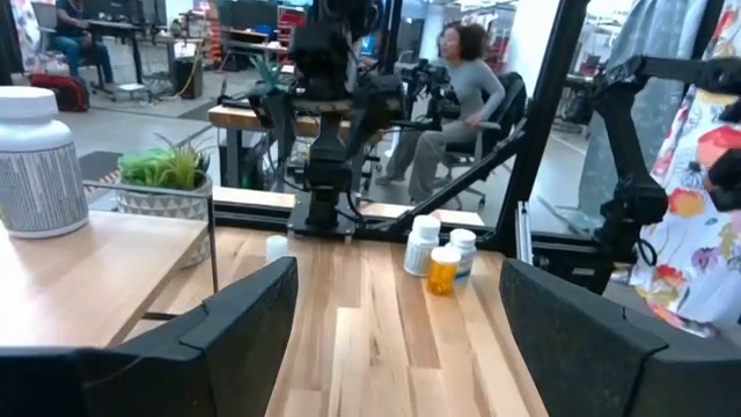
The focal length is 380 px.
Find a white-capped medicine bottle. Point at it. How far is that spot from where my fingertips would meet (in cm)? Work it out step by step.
Where the fingertips would meet: at (407, 277), depth: about 11.0 cm
White-capped medicine bottle: at (423, 241), depth: about 61.9 cm
Forward = object depth - fingertip depth = 61.9 - 11.0 = 50.9 cm
Right of the fingertips: about 7.3 cm
Down from the fingertips: about 3.0 cm
Total distance = sqrt(forward^2 + right^2 + down^2) = sqrt(50.9^2 + 7.3^2 + 3.0^2) = 51.5 cm
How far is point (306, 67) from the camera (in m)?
0.419
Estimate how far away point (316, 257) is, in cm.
66.1
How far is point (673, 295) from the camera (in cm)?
227.6
